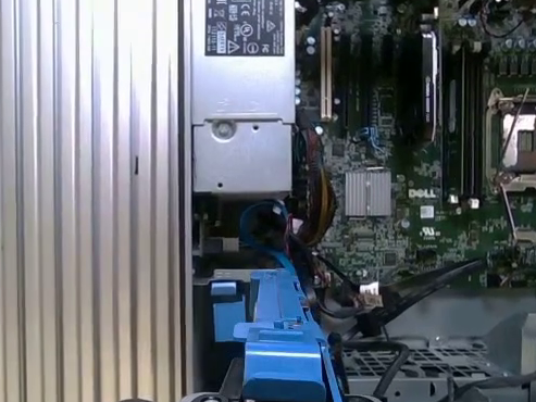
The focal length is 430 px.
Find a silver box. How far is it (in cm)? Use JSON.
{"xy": [244, 96], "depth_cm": 26.9}
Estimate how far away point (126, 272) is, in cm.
44.1
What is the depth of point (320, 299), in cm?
42.5
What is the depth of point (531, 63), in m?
0.40
